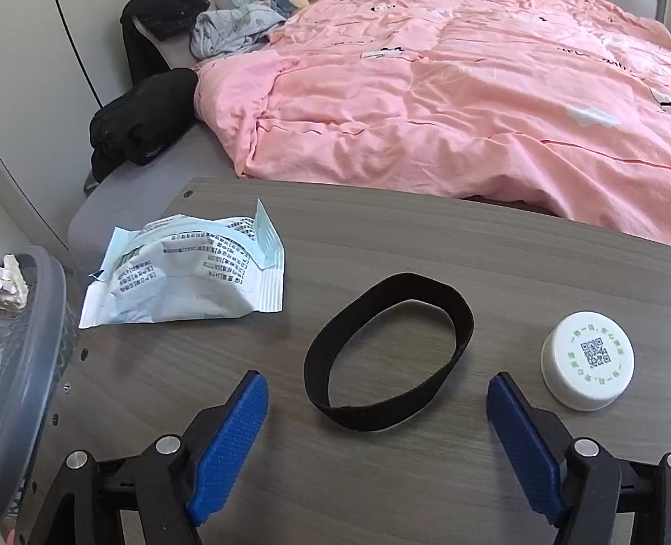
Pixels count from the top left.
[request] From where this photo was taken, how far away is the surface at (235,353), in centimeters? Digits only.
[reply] 14.8
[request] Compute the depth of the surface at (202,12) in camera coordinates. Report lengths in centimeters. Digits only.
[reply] 112.9
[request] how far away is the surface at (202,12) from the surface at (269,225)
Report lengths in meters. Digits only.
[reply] 1.569
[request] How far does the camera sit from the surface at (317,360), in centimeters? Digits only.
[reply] 12.8
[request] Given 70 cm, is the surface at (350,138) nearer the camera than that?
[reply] yes
